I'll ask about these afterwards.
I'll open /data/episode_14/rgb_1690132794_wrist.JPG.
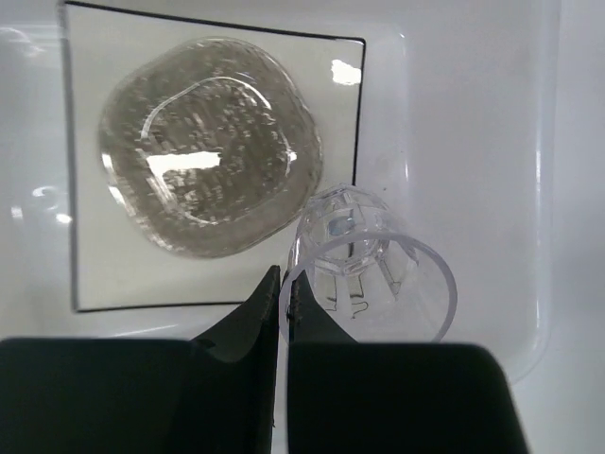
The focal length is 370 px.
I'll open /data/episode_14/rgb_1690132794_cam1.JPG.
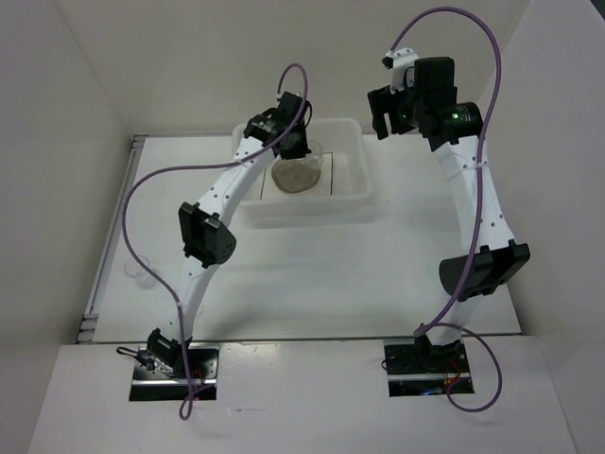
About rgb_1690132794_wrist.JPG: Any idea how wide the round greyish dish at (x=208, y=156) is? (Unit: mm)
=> I'd estimate 155 millimeters.
